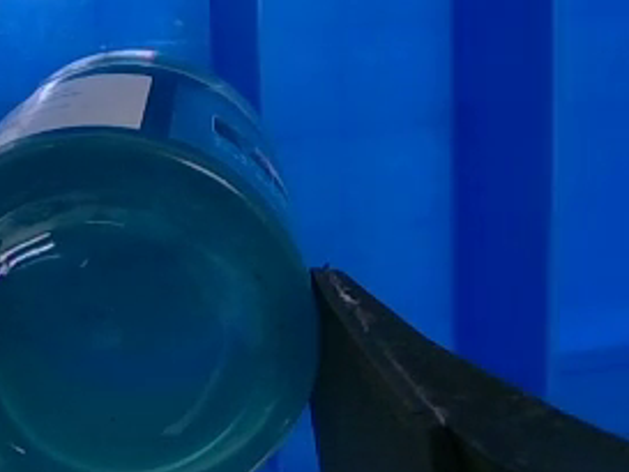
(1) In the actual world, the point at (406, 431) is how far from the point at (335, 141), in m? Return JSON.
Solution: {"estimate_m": 0.219}
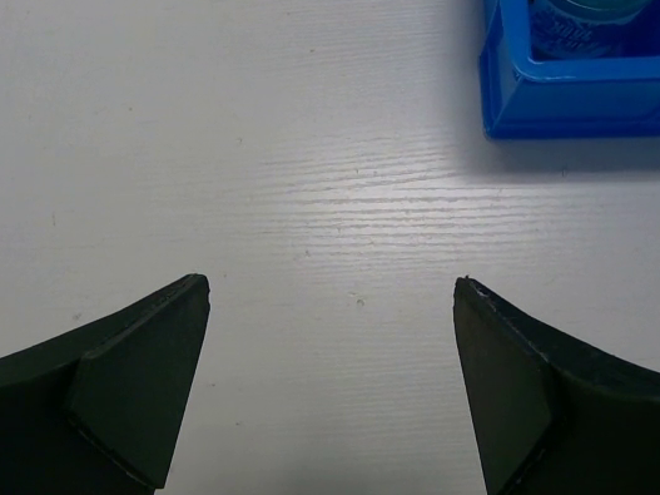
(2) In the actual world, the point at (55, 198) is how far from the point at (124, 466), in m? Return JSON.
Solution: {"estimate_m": 0.263}
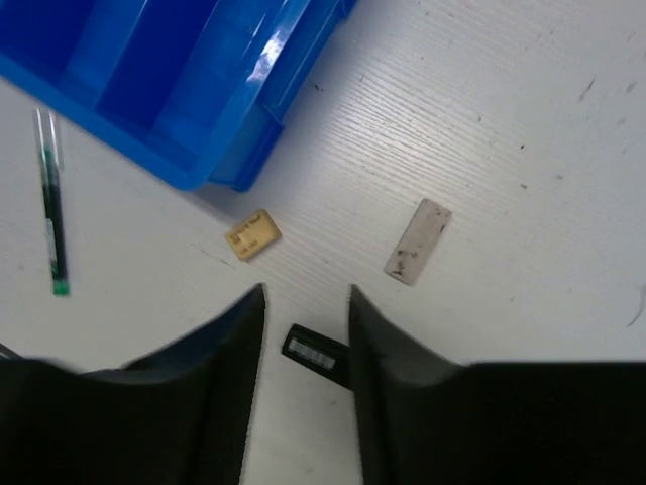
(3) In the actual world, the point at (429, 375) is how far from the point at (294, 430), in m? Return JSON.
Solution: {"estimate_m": 0.250}
